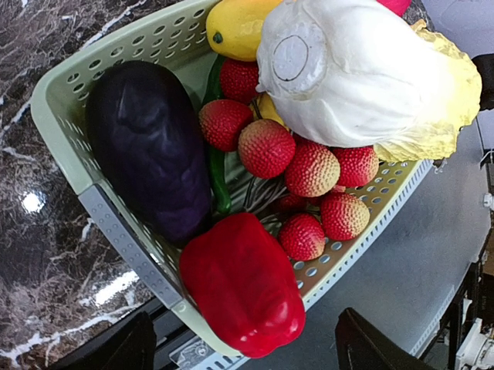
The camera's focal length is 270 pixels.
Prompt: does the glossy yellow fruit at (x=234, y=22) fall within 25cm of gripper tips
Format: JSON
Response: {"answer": true}

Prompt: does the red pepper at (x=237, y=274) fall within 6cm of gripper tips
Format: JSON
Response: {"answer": true}

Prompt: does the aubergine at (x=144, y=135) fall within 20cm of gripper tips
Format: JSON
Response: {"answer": true}

